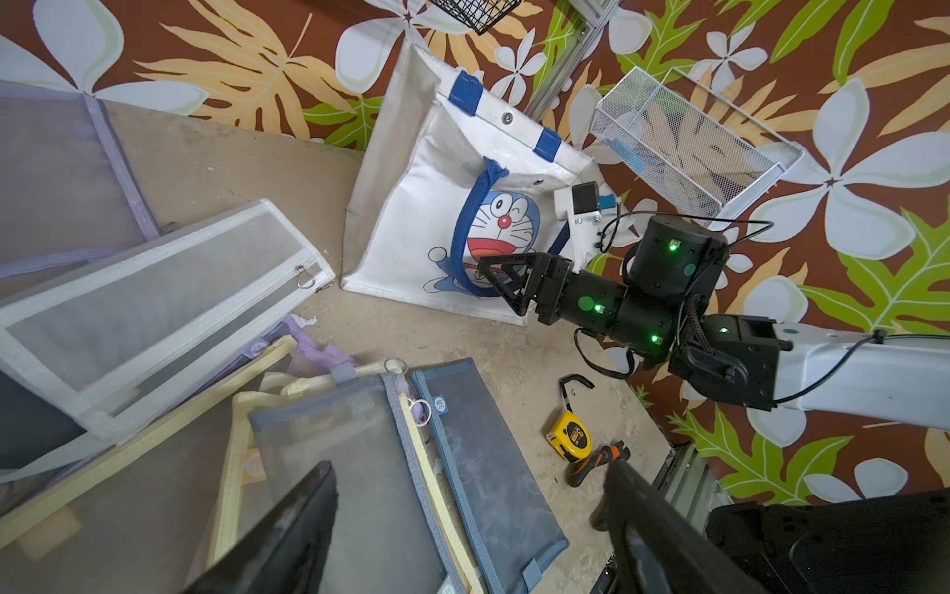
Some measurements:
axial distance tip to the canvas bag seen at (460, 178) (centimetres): 28.2
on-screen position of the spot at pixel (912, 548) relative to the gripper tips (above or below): below
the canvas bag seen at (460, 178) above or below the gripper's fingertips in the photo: above
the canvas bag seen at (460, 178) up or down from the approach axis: up
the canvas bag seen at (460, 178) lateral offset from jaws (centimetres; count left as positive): 1.2
